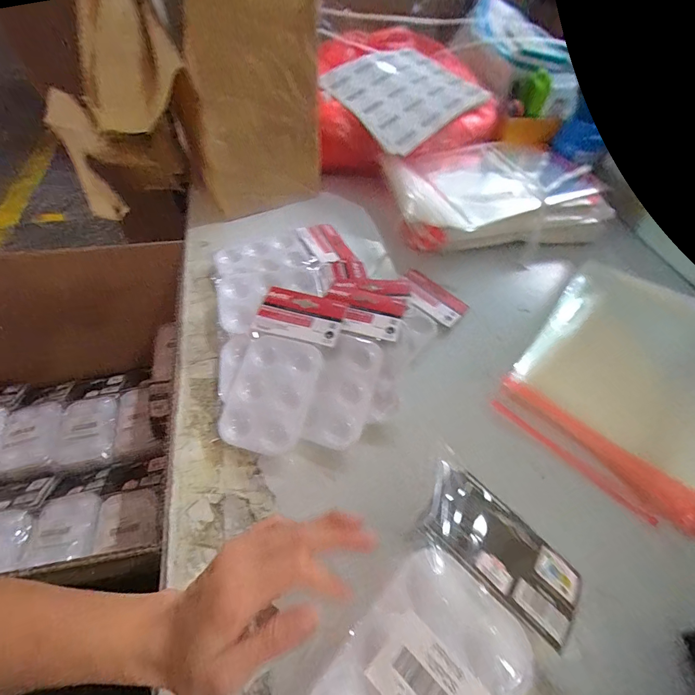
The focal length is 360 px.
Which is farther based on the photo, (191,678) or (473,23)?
(473,23)

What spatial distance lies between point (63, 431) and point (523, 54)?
3.497 feet

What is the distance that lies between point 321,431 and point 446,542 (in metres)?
0.167

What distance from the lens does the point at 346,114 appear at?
603 mm

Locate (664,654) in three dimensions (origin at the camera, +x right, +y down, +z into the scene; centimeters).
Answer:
(25.4, 24.7, 29.1)

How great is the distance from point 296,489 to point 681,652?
341mm

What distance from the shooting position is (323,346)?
40.6 centimetres

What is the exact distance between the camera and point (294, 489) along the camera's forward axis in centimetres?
35.5

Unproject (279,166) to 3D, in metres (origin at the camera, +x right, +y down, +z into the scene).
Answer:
(-0.127, -0.337, 0.675)

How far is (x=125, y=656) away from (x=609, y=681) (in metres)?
0.352

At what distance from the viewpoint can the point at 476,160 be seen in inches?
26.33

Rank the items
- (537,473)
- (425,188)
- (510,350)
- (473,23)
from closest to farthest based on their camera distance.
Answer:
(537,473)
(510,350)
(425,188)
(473,23)

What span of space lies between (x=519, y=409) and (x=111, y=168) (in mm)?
736

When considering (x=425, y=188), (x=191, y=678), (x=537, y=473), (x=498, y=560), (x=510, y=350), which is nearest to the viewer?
(x=191, y=678)

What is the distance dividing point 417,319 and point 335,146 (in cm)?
38.9

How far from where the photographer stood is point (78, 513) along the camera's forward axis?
0.587 m

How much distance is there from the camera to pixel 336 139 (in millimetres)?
629

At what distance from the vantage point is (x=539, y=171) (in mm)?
729

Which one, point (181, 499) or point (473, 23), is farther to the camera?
point (473, 23)

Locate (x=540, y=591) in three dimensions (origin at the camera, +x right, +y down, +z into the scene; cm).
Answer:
(12.6, 15.9, 23.7)

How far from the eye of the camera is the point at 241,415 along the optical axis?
379 mm

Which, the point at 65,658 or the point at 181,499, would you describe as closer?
the point at 65,658

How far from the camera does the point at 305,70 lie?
1.667 feet
